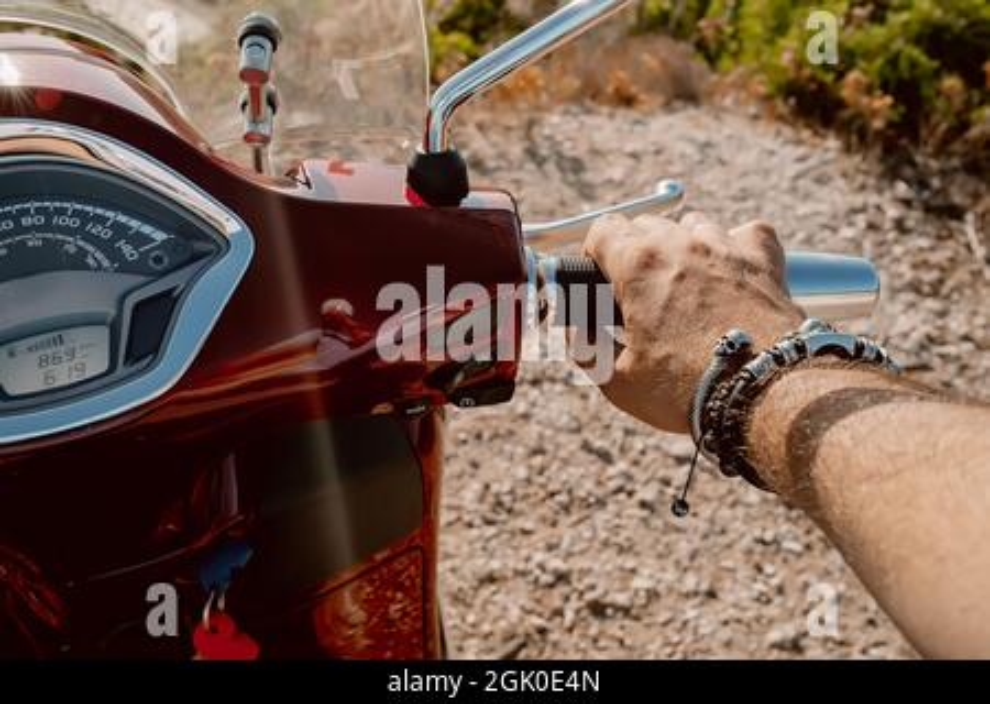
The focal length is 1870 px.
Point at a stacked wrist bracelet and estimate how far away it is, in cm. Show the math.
Location: (749, 383)
Opposite edges: (674, 504), (834, 328)
Size in pixels = sqrt((834 - 674)^2 + (504 - 328)^2) = 238 px
Physical size: about 11.2 cm
Depth = focal length * physical size / size in pixels = 1870 * 11.2 / 238 = 88.0 cm
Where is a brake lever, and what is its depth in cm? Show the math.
Location: (586, 221)
Opposite edges: (526, 243), (683, 190)
Size in pixels = sqrt((683 - 526)^2 + (243 - 190)^2) = 166 px
Physical size: about 8.3 cm
Depth = focal length * physical size / size in pixels = 1870 * 8.3 / 166 = 93.5 cm
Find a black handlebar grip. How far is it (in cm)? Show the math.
Location: (584, 291)
Opposite edges: (564, 258), (597, 324)
Size in pixels = sqrt((597 - 564)^2 + (324 - 258)^2) = 74 px
Physical size: about 3.6 cm
Depth = focal length * physical size / size in pixels = 1870 * 3.6 / 74 = 91.0 cm
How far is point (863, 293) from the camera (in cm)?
93.5
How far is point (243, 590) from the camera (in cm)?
93.3
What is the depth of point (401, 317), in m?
0.853
